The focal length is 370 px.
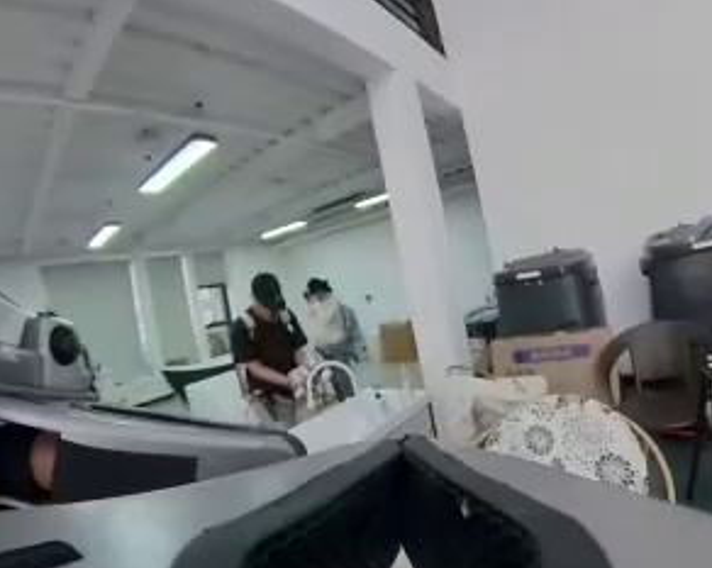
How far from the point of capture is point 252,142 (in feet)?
10.428

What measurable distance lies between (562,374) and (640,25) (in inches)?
93.00

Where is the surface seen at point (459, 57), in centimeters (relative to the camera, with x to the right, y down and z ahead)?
(80.7, -182.8, 258.1)

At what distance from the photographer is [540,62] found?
2194 millimetres

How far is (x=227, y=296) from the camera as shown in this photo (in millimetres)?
5752

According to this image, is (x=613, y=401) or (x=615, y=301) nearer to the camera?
(x=613, y=401)

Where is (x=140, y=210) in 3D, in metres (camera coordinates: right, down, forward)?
(-2.603, -0.842, 4.111)

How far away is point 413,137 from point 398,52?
1.841 feet

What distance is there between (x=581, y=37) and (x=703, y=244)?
5.733 feet

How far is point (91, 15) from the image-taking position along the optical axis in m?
1.325

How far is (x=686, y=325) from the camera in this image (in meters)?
1.235

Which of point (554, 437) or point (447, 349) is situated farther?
point (447, 349)

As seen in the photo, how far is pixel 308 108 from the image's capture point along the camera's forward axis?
276.7 centimetres

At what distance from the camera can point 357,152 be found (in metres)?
3.869

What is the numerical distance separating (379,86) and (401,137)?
37.4 centimetres

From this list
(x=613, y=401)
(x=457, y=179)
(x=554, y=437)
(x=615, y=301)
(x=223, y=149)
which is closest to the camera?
(x=554, y=437)

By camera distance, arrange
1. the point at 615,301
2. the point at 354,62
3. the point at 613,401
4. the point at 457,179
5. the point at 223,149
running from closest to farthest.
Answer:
the point at 613,401 < the point at 354,62 < the point at 615,301 < the point at 223,149 < the point at 457,179

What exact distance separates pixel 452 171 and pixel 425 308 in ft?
11.401

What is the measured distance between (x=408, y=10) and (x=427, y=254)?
233.8 centimetres

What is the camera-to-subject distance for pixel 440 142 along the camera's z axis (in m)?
3.909

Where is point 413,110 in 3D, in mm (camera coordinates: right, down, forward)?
(334, -1048, 2070)

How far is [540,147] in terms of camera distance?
2308 millimetres

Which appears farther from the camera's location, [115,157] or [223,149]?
[223,149]
